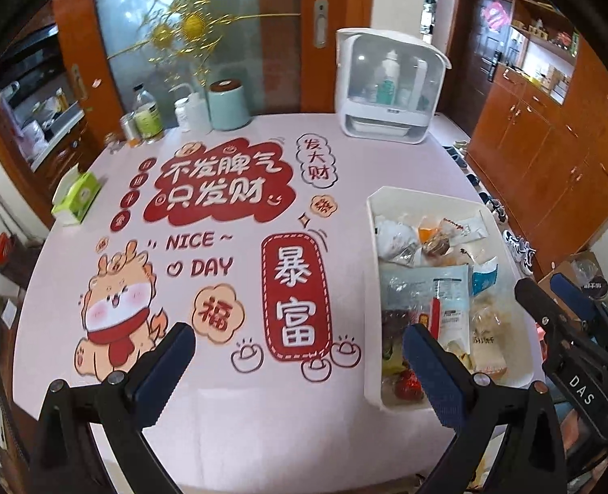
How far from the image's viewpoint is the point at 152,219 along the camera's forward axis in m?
0.43

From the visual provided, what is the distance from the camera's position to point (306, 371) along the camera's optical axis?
0.29 meters

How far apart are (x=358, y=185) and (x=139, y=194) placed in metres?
0.49

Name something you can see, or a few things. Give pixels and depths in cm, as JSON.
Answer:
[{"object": "worktop", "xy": [226, 425], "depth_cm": 24.1}]

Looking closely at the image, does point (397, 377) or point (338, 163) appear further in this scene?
point (338, 163)

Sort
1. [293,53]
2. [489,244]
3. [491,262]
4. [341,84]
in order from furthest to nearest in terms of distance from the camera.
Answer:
1. [293,53]
2. [341,84]
3. [489,244]
4. [491,262]

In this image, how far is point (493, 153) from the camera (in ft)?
4.89

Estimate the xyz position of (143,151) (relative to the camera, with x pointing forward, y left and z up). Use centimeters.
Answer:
(58.5, 47.1, 28.7)

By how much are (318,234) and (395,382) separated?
26.1cm

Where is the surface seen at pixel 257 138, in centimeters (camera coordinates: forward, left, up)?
(59.4, 11.7, 28.2)

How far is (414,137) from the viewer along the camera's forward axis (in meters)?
0.59

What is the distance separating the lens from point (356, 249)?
0.40m

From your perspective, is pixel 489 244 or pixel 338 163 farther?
pixel 338 163

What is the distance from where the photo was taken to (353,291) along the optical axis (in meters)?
0.36

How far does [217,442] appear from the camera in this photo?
22.6cm

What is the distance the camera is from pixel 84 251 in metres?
0.38

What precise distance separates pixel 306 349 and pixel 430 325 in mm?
161

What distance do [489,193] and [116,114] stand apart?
2420 millimetres
